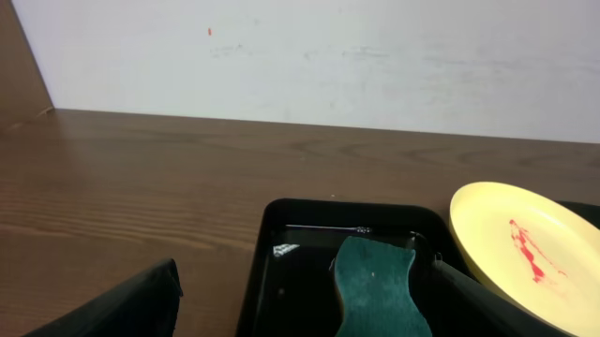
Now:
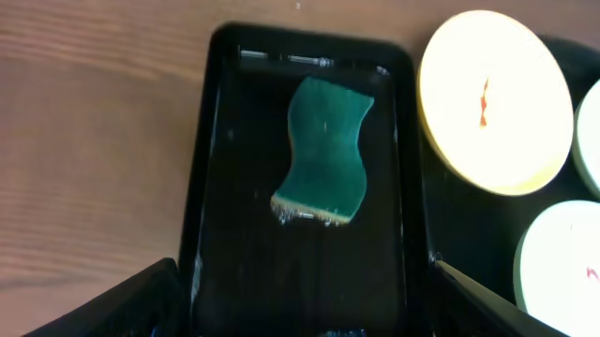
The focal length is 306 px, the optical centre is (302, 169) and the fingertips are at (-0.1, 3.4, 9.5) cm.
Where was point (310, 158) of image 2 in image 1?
[362, 306]
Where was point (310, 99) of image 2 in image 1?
[354, 252]
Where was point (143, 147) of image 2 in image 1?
[193, 307]
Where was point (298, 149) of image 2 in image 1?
[348, 298]
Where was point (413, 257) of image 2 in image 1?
out of view
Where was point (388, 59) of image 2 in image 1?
[419, 221]
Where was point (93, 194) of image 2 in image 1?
out of view
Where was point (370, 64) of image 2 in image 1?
[403, 230]
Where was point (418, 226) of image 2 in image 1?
out of view
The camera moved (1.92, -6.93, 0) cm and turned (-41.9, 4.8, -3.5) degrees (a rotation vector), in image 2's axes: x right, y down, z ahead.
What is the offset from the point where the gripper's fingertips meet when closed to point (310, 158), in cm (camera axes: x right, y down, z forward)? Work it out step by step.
Match in image 1: (362, 306)
Lens distortion: small
Without the rotation = (362, 306) rotated by (41.9, -4.8, 3.5) degrees = (332, 73)
Disparity in y = 73 - 158 = -85 px
Pixels from centre = 73 - 169 = -96 px
Depth = (focal length × move down - pixels from centre × move ahead) / disparity = (306 × (-6.93) - (-96) × 0) / (-85) = (-2120.58 - 0) / (-85) = -2120.58 / (-85) = 24.9 cm
Right of the camera = (x - centre x) × depth / focal length = (310 - 302) × 24.9 / 306 = 0.7 cm
Down from the camera = (y - centre y) × depth / focal length = (158 - 169) × 24.9 / 306 = -0.9 cm
Offset = (right, down, depth) - fingertips = (0.7, -0.9, 24.9) - (-0.1, 3.4, 9.5) = (0.8, -4.3, 15.4) cm
Between the fingers? no
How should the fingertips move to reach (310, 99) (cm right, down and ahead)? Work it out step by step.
Match in image 1: (354, 252)
Lens distortion: small
Without the rotation = (354, 252) rotated by (41.9, -4.8, 3.5) degrees = (332, 18)
Disparity in y = 18 - 99 = -81 px
Pixels from centre = 18 - 169 = -151 px
Depth = (focal length × move down - pixels from centre × move ahead) / disparity = (306 × (-6.93) - (-151) × 0) / (-81) = (-2120.58 - 0) / (-81) = -2120.58 / (-81) = 26.2 cm
Right of the camera = (x - centre x) × depth / focal length = (310 - 302) × 26.2 / 306 = 0.7 cm
Down from the camera = (y - centre y) × depth / focal length = (99 - 169) × 26.2 / 306 = -6.0 cm
Offset = (right, down, depth) - fingertips = (0.7, -6.0, 26.2) - (-0.1, 3.4, 9.5) = (0.8, -9.4, 16.7) cm
Between the fingers? no
